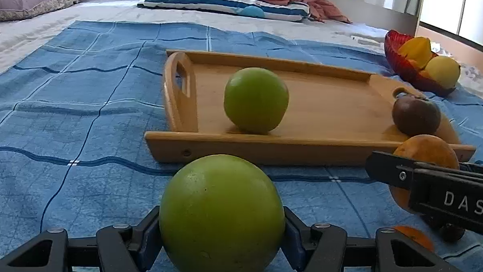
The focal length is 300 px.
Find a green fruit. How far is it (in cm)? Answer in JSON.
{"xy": [222, 219], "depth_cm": 10.8}
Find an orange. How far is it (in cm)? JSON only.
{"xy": [425, 152], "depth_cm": 16.3}
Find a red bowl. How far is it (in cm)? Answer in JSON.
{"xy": [396, 54], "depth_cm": 57.6}
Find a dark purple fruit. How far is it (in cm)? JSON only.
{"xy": [416, 116], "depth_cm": 29.7}
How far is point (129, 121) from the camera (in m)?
0.270
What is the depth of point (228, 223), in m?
0.107
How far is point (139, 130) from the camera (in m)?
0.262
